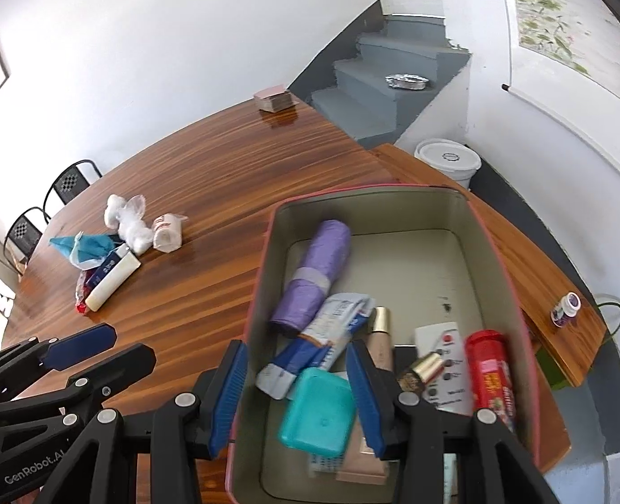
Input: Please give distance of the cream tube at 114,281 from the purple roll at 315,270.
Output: 28.7 cm
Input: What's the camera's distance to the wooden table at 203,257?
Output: 31.1 cm
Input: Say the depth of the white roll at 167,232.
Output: 31.3 cm
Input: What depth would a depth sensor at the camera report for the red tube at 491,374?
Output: 12.7 cm
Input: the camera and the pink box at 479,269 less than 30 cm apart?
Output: Yes
